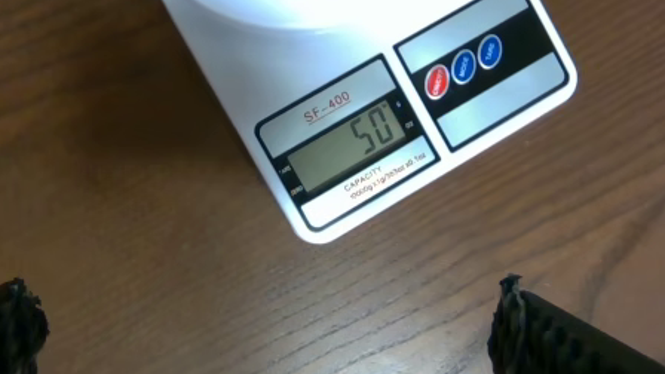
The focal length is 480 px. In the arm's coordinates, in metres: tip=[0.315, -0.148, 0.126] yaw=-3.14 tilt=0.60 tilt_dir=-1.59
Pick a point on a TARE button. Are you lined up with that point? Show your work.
TARE button: at (490, 48)
Spot straight below the gripper: (265, 260)
Offset right in the image ≈ 0.101 m
Offset up in the image ≈ 0.097 m
Image right, in the arm's axes = (cos(yaw), sin(yaw)) = (cos(-3.14), sin(-3.14)) = (-1.000, -0.002)
Image up, in the arm's axes = (-sin(yaw), cos(yaw)) = (0.002, -1.000)
Move = offset right × image right + offset up × image up = 0.101 × (-1.000, -0.002) + 0.097 × (0.002, -1.000) = (-0.101, -0.097) m
New position = tip + move = (0.315, -0.148) + (-0.101, -0.097) = (0.214, -0.245) m
Length of the move = √((-0.101)² + (-0.097)²) = 0.140 m
Lined up (within 0.02 m)? 0.140 ≥ 0.02, so no
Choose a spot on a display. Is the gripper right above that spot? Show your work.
Display: at (367, 132)
Spot straight below the gripper: (265, 260)
Offset right in the image ≈ 0.044 m
Offset up in the image ≈ 0.058 m
Image right, in the arm's axes = (cos(yaw), sin(yaw)) = (cos(-3.14), sin(-3.14)) = (-1.000, -0.002)
Image up, in the arm's axes = (-sin(yaw), cos(yaw)) = (0.002, -1.000)
Move = offset right × image right + offset up × image up = 0.044 × (-1.000, -0.002) + 0.058 × (0.002, -1.000) = (-0.044, -0.058) m
New position = tip + move = (0.315, -0.148) + (-0.044, -0.058) = (0.271, -0.206) m
Length of the move = √((-0.044)² + (-0.058)²) = 0.073 m
Lined up (within 0.02 m)? 0.073 ≥ 0.02, so no
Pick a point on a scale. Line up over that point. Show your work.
Scale: at (377, 73)
Spot straight below the gripper: (265, 260)
Offset right in the image ≈ 0.049 m
Offset up in the image ≈ 0.084 m
Image right, in the arm's axes = (cos(yaw), sin(yaw)) = (cos(-3.14), sin(-3.14)) = (-1.000, -0.002)
Image up, in the arm's axes = (-sin(yaw), cos(yaw)) = (0.002, -1.000)
Move = offset right × image right + offset up × image up = 0.049 × (-1.000, -0.002) + 0.084 × (0.002, -1.000) = (-0.049, -0.084) m
New position = tip + move = (0.315, -0.148) + (-0.049, -0.084) = (0.266, -0.232) m
Length of the move = √((-0.049)² + (-0.084)²) = 0.097 m
Lined up before moving (within 0.02 m)? 0.097 ≥ 0.02, so no
